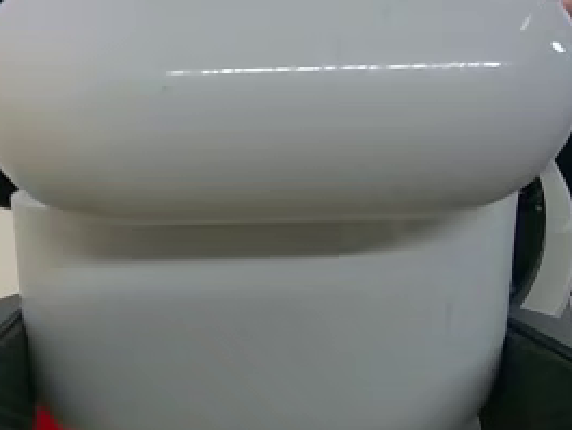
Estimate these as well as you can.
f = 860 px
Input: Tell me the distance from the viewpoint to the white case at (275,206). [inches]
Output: About 3.0 in.
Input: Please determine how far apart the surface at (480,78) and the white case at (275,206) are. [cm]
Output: About 2.0 cm.
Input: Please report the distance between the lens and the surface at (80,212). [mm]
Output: About 77 mm.
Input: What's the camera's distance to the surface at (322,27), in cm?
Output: About 7.3 cm.
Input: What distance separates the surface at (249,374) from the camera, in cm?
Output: About 8.3 cm.
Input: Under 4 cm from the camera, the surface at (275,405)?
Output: No.
